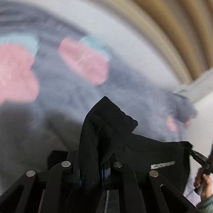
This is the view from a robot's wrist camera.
(1) For the surface at column 41, row 84 and the surface at column 137, row 63, whose distance to the camera is larger?
A: the surface at column 137, row 63
B: the surface at column 41, row 84
Solution: A: the surface at column 137, row 63
(2) For the surface at column 165, row 82 and the surface at column 22, row 61, whose distance to the camera is larger?
A: the surface at column 22, row 61
B: the surface at column 165, row 82
Solution: B: the surface at column 165, row 82
(3) For the surface at column 35, row 88 and the surface at column 57, row 94, whose distance to the camera is larger?
A: the surface at column 57, row 94
B: the surface at column 35, row 88
Solution: A: the surface at column 57, row 94
(4) Give the 3D distance separating the surface at column 165, row 82 and the surface at column 69, row 136.
A: 0.350 metres
B: 0.759 metres
C: 0.161 metres
D: 1.646 metres
Solution: B: 0.759 metres
(5) Depth to the surface at column 69, row 136, please.
A: 0.376 metres
B: 0.080 metres
C: 0.224 metres
D: 0.134 metres
Solution: C: 0.224 metres
(6) Using depth, how far is the surface at column 41, row 84 from the surface at column 137, row 63?
A: 0.993 metres
B: 1.891 metres
C: 0.273 metres
D: 0.521 metres
Solution: D: 0.521 metres
(7) Based on this photo, what's the distance between the surface at column 57, row 94 and the surface at column 22, row 61?
A: 0.127 metres
B: 0.082 metres
Solution: A: 0.127 metres
